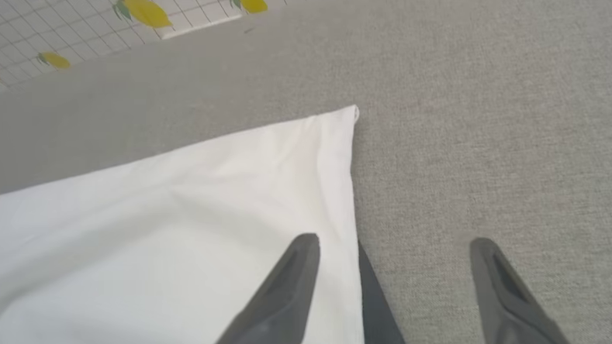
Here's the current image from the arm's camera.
is pixel 78,166 closer than 0.71 meters to the camera
Answer:
Yep
What distance is there between pixel 53,8 and pixel 251,256?
Answer:
It comes to 1.027 meters.
Along the viewing direction, how far away is pixel 53,8?
Answer:
I'd estimate 0.994 meters.
is the camera less than 0.11 meters away from pixel 507,169
Answer:
Nope
How far away from the viewer does pixel 93,276 sit?
Answer:
The depth is 0.242 meters.
please estimate depth for pixel 216,277
Answer:
The camera is 0.217 meters from pixel 216,277.
